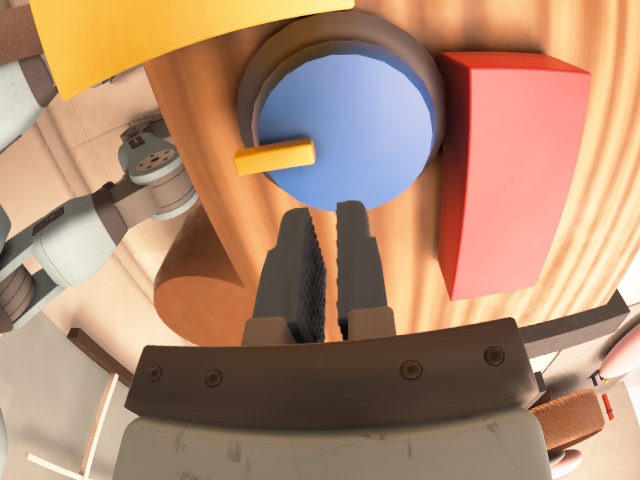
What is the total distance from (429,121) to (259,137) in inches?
4.16

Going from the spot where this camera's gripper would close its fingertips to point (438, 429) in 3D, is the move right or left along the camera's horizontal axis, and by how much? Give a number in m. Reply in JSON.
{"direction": "right", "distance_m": 0.017}

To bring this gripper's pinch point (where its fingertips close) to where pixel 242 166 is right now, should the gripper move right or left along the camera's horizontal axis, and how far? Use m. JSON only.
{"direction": "left", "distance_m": 0.053}

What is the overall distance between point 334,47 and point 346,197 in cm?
10.0

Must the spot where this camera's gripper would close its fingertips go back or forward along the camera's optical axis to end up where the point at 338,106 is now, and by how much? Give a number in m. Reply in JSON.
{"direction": "forward", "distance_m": 0.042}

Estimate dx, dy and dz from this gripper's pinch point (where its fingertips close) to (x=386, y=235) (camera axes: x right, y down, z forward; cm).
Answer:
(6.3, -0.5, 18.5)

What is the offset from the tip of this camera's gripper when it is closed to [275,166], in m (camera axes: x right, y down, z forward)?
(-0.032, -0.045, 0.057)

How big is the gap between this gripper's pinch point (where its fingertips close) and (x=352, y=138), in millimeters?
85

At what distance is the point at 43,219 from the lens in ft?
1.55

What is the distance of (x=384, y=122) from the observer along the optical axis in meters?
0.18

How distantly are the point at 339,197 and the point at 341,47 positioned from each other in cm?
10.0

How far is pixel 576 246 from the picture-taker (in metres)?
0.32

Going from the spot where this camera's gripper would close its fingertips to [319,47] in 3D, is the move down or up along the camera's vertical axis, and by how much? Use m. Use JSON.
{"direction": "up", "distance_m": 0.111}

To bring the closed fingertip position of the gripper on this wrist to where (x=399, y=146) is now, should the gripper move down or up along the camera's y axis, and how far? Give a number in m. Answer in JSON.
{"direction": "up", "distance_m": 0.059}

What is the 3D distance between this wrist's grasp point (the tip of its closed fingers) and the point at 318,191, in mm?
89

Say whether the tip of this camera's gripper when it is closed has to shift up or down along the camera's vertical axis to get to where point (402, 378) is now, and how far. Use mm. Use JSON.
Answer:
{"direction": "down", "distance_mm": 27}

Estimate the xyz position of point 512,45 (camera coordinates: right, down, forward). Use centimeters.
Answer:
(15.1, -15.2, 18.3)

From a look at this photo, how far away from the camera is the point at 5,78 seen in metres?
0.28

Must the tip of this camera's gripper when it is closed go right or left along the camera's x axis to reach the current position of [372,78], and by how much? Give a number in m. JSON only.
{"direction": "right", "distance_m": 0.025}

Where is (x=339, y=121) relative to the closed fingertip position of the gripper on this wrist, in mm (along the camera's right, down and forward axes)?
(7, -71, 49)
